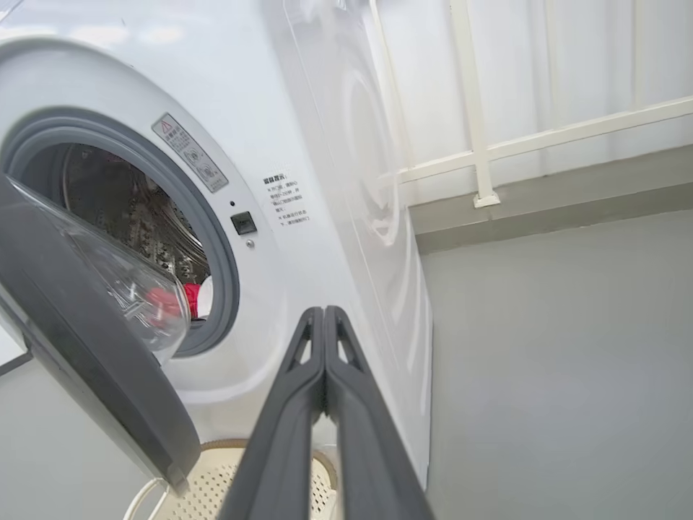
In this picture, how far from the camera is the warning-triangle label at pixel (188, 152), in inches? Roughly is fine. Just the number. 13
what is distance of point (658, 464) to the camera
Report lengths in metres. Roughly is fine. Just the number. 0.47
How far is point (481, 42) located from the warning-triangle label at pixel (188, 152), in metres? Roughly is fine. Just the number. 1.00
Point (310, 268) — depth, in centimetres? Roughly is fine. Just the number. 34
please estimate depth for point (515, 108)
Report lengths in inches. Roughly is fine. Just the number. 43
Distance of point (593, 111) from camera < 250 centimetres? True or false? True.
